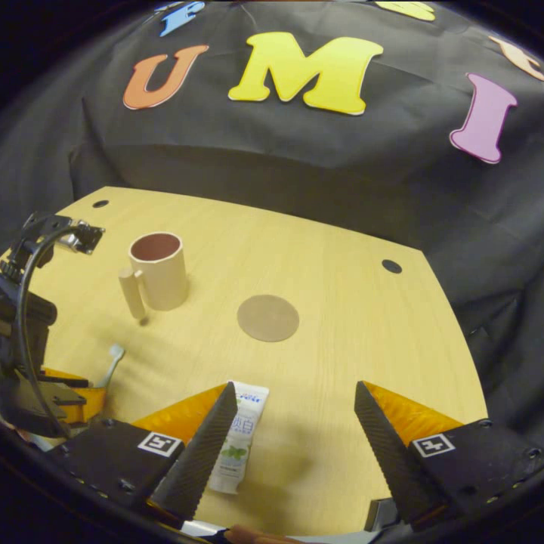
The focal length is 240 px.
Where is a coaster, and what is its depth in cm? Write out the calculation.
Location: (267, 314)
Edge pixels: (237, 318), (298, 318)
Apparent size = 298 − 237 = 61 px
Actual size ≈ 9.2 cm
Depth = focal length × actual size / apparent size = 240 × 9.2 / 61 = 36.2 cm
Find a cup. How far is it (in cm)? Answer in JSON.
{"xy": [156, 276], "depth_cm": 27.2}
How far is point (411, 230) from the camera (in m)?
0.630
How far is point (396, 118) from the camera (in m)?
0.424
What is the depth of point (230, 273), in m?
0.415
